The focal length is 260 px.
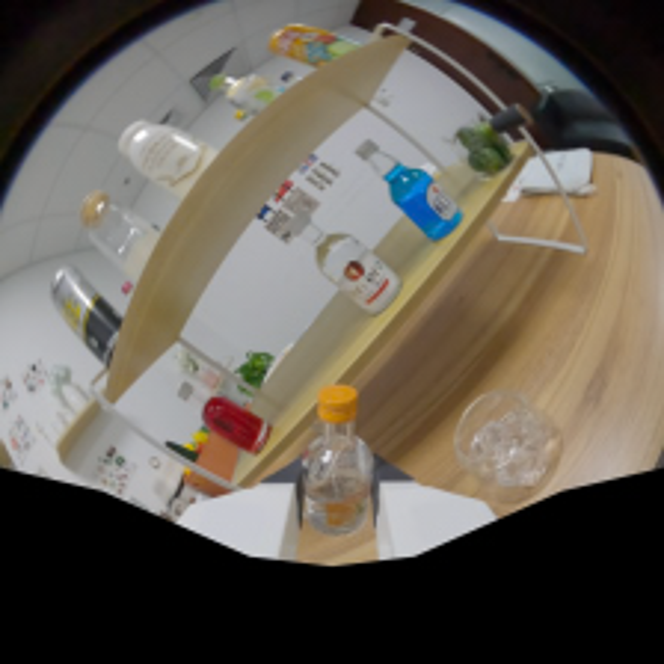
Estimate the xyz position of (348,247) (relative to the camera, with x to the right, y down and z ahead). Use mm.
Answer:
(12, -62, 179)

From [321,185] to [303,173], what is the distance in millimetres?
172

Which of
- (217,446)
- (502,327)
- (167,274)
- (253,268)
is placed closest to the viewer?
(167,274)

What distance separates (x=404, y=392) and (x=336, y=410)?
302 mm

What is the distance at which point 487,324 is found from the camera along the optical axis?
0.984 feet

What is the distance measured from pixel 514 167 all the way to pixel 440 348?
27.1 centimetres

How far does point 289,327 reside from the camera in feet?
6.912

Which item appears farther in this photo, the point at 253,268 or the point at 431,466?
the point at 253,268

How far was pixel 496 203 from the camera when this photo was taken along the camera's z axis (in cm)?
15.8

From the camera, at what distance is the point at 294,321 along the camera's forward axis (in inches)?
82.47

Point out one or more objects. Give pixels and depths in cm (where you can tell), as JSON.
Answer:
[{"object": "red bottle", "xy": [238, 422], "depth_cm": 22.3}, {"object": "small clear bottle", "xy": [339, 472]}, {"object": "clear glass", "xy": [505, 437]}, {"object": "blue bottle", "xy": [422, 200], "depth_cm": 16.8}, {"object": "small green plant", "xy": [256, 369], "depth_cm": 142.0}, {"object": "red label", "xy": [357, 274], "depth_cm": 18.3}]

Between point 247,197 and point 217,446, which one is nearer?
point 247,197

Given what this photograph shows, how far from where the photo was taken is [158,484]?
59.4 centimetres

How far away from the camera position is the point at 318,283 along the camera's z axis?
2.013m

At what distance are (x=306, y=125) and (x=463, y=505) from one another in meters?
0.301

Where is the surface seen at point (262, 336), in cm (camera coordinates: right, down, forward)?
(-58.1, 2.2, 210.7)

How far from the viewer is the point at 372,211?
6.115 ft

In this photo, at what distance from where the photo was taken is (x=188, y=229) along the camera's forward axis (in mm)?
162
